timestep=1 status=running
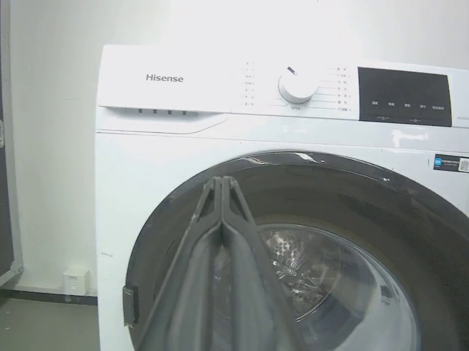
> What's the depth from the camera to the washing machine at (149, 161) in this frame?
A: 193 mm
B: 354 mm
B
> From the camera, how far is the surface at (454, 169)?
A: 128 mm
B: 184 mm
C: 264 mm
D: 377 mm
D
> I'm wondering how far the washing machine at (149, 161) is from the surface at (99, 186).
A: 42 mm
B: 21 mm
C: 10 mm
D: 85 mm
D
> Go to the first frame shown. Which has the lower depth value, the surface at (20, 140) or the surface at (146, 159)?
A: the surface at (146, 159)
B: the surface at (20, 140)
A
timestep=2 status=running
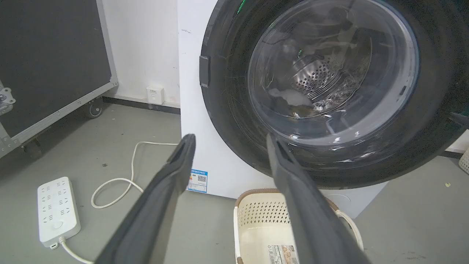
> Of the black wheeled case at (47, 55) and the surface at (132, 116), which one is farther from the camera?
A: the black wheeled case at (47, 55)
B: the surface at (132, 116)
B
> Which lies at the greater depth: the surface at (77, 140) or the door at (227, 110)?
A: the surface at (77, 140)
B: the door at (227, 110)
A
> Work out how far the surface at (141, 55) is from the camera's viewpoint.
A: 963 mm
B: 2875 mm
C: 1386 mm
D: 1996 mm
A
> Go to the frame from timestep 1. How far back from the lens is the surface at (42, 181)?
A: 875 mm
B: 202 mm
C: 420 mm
A
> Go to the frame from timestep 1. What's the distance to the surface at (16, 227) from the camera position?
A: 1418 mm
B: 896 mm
B
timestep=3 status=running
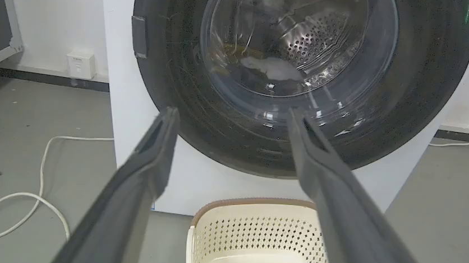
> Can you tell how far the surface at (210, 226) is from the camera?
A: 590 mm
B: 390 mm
A
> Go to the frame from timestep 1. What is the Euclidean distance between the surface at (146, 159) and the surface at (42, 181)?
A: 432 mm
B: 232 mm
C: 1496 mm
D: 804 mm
D
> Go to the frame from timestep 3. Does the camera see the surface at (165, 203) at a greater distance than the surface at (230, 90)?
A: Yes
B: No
A
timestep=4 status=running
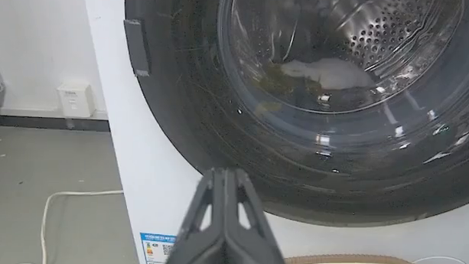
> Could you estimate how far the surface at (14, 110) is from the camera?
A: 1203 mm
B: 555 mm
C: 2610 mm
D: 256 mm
A
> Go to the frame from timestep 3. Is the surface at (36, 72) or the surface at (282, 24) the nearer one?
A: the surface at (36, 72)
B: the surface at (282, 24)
B
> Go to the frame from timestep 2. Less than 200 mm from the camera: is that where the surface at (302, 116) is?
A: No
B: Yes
A
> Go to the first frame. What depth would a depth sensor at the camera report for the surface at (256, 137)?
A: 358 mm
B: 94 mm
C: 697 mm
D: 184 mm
A
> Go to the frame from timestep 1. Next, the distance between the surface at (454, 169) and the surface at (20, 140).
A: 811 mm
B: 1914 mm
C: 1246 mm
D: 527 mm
C
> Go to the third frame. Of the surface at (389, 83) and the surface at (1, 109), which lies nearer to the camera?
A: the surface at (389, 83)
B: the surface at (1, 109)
A
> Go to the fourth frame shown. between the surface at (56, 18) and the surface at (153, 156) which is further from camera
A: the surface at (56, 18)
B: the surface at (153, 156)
A
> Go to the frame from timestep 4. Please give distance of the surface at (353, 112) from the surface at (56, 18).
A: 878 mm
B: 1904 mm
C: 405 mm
A
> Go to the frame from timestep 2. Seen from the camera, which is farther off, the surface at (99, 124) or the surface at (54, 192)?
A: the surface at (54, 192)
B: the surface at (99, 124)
B
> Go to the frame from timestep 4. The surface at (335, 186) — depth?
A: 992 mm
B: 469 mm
B
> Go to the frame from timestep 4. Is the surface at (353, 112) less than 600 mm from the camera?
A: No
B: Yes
B
